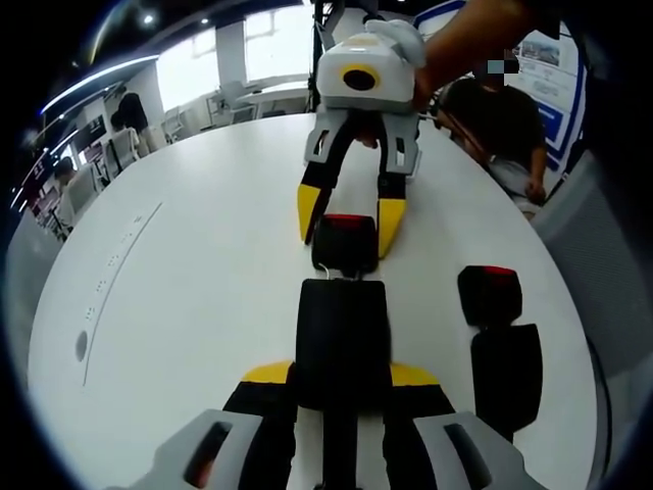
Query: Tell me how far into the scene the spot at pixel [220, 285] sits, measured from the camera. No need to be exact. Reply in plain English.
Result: Looks like 16 cm.
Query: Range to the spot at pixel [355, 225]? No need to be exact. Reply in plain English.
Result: I'd estimate 16 cm.
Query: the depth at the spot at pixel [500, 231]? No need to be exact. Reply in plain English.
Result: It's roughly 20 cm from the lens.
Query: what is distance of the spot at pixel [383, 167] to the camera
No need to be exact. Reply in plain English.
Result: 16 cm from the camera.
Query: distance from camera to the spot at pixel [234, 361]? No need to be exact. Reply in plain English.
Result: Roughly 12 cm from the viewpoint.
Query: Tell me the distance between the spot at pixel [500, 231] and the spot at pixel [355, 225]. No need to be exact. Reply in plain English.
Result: Just about 19 cm.
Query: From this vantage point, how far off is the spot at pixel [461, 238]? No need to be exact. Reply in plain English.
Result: 19 cm from the camera.
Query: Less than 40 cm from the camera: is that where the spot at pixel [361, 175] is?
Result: Yep
